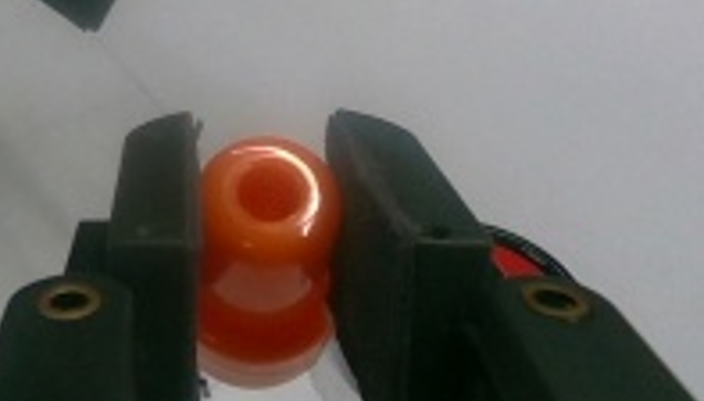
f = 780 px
How far is the point at [309, 134] from where the picture was taken? Reply in plain English.

Looks like 302 millimeters.

Looking at this photo, is the point at [144, 12] farther from the camera than the point at [198, 227]?

yes

So how far is the point at [301, 395] from the point at [301, 263]? Reply in plain English.

Around 136 millimeters.

what depth is the point at [580, 234] at
Reply in plain English.

I'd estimate 274 millimeters.

Find the depth of the point at [301, 263]. Reply in plain English.

Depth: 94 millimeters.

Say the depth of the point at [695, 23]. Reply in plain English.

Depth: 371 millimeters.

How far does the camera sit from the point at [301, 395]? Reply in plain English.

Estimated at 221 millimeters.

